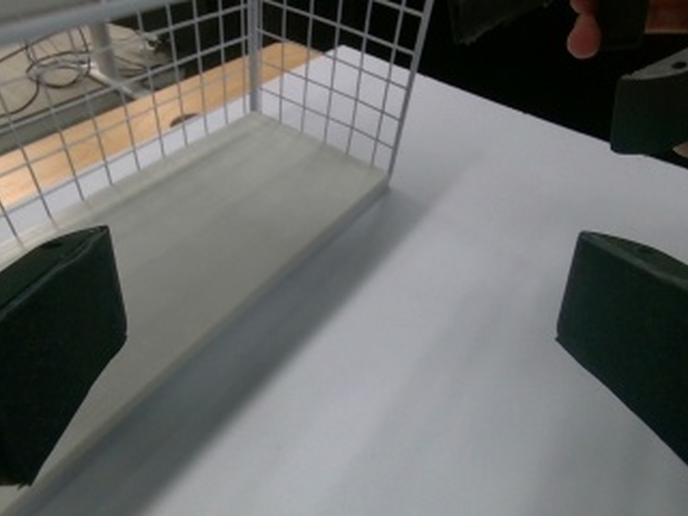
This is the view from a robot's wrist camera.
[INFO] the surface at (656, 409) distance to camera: 0.07 meters.
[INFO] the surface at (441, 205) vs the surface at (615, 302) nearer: The surface at (615, 302).
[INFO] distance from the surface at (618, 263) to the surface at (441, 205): 0.34 meters.
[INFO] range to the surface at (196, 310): 0.27 meters.
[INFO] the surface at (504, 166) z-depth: 0.45 meters.
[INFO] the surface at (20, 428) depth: 0.06 meters.
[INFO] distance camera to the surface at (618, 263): 0.07 meters.
